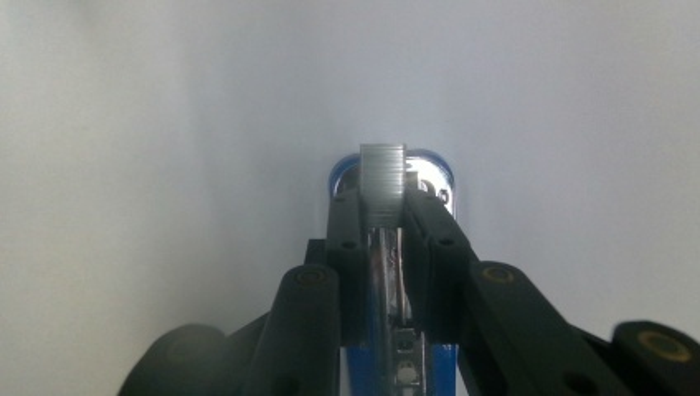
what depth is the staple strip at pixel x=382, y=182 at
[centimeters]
11.0 cm.
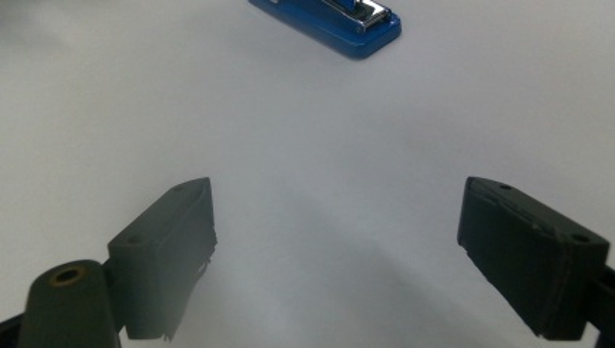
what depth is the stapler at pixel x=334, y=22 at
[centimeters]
21.8 cm.
